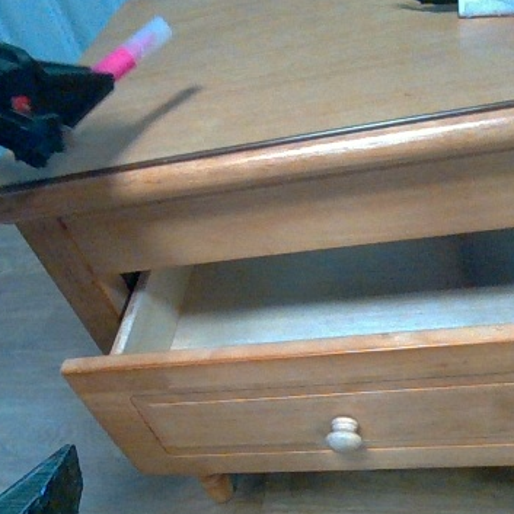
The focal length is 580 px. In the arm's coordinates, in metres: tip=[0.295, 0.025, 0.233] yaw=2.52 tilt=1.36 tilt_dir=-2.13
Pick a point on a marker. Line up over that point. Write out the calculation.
Marker: at (125, 51)
Spot straight below the gripper: below the image
Gap right in the image ≈ -0.099 m
Gap up in the image ≈ 0.325 m
Image right, in the arm's axes = (cos(yaw), sin(yaw)) = (cos(2.52), sin(2.52)) = (-0.813, 0.582)
Image up, in the arm's axes = (-sin(yaw), cos(yaw)) = (-0.582, -0.813)
Move = gap right × image right + gap up × image up = -0.099 × (-0.813, 0.582) + 0.325 × (-0.582, -0.813) = (-0.109, -0.322) m
New position = tip + move = (0.295, 0.025) + (-0.109, -0.322) = (0.186, -0.297) m
Distance to move = √((-0.109)² + (-0.322)²) = 0.340 m
Lined up before moving (within 0.02 m)? 0.340 ≥ 0.02, so no
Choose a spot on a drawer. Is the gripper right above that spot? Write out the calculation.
Drawer: at (377, 404)
Spot straight below the gripper: below the image
Gap right in the image ≈ 0.013 m
Gap up in the image ≈ 0.183 m
Image right, in the arm's axes = (cos(yaw), sin(yaw)) = (cos(2.52), sin(2.52)) = (-0.813, 0.582)
Image up, in the arm's axes = (-sin(yaw), cos(yaw)) = (-0.582, -0.813)
Move = gap right × image right + gap up × image up = 0.013 × (-0.813, 0.582) + 0.183 × (-0.582, -0.813) = (-0.117, -0.141) m
New position = tip + move = (0.295, 0.025) + (-0.117, -0.141) = (0.178, -0.116) m
Distance to move = √((-0.117)² + (-0.141)²) = 0.183 m
Lined up (within 0.02 m)? 0.183 ≥ 0.02, so no
